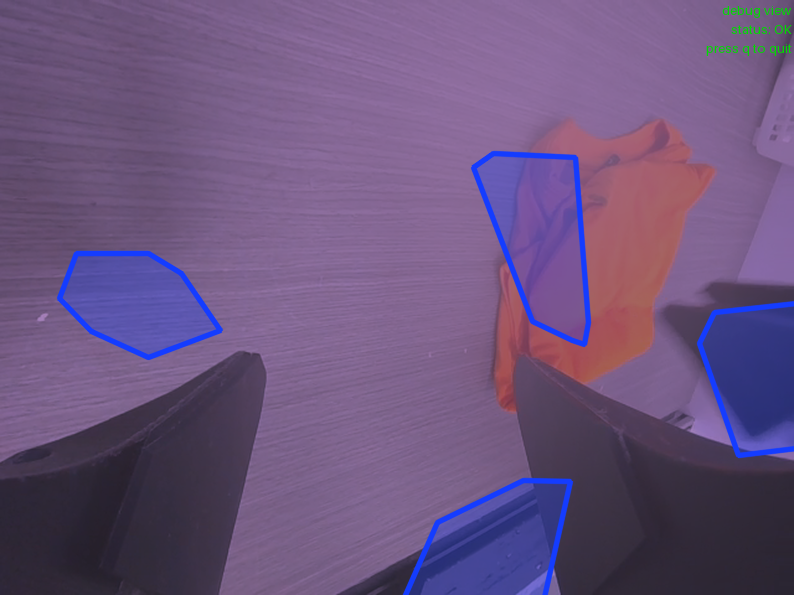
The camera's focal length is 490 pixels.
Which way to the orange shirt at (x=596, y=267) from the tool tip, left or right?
right

